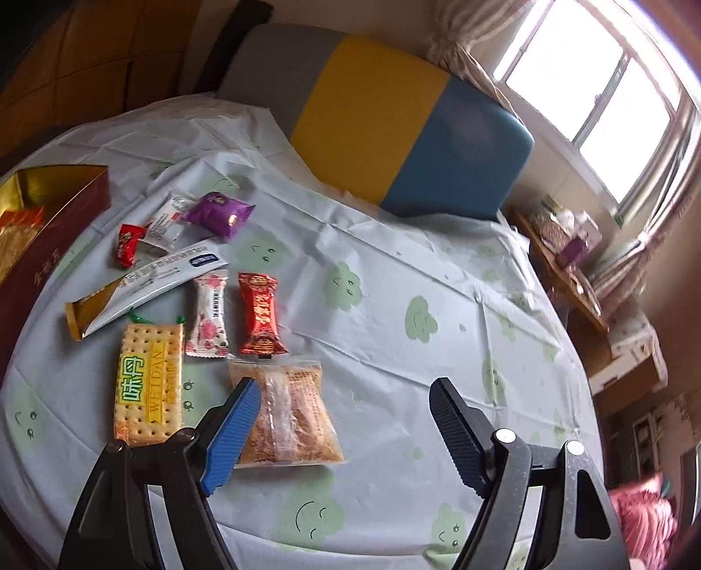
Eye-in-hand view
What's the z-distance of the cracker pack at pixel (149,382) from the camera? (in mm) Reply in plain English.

The distance between the lens and the cracker pack at pixel (149,382) is 135 mm.

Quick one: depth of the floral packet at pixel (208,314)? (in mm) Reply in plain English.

The range from the camera to the floral packet at pixel (208,314) is 190 mm.

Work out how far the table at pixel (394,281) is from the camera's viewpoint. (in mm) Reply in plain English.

The z-distance from the camera to the table at pixel (394,281) is 324 mm.

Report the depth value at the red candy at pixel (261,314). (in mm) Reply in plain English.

Measured from the camera, the red candy at pixel (261,314) is 207 mm away.

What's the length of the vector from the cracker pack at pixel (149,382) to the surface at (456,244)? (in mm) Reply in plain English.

distance from the cracker pack at pixel (149,382) to the surface at (456,244) is roughly 776 mm

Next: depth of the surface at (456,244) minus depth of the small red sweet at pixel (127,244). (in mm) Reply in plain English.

The depth gap between the small red sweet at pixel (127,244) and the farther surface at (456,244) is 541 mm.

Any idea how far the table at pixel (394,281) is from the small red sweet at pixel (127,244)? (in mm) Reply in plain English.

As the crow flies, the table at pixel (394,281) to the small red sweet at pixel (127,244) is 297 mm.

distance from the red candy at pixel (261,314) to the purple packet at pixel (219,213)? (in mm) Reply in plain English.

The straight-line distance between the red candy at pixel (261,314) and the purple packet at pixel (219,213) is 122 mm.

